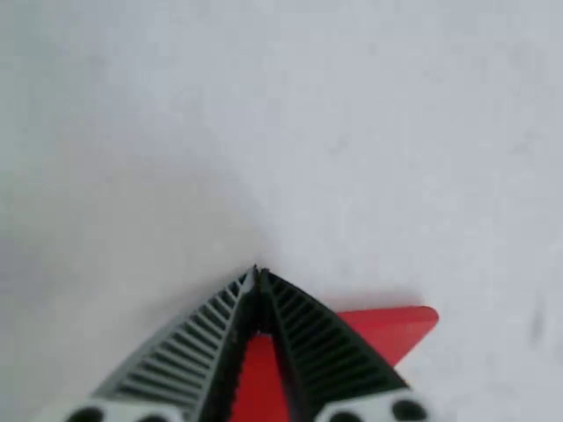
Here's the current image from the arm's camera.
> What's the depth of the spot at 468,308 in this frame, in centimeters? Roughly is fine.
12 cm.
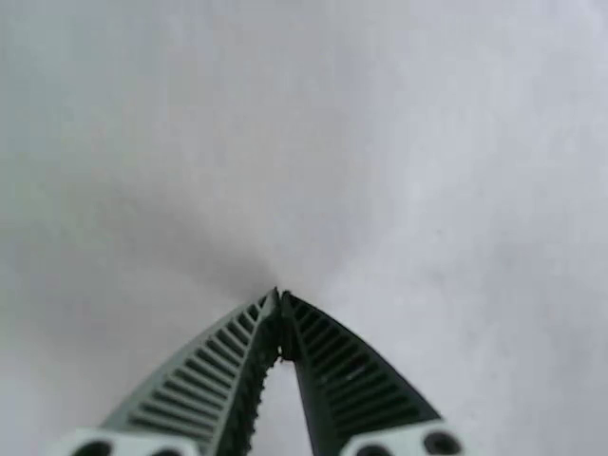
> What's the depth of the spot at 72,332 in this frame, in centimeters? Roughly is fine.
12 cm.
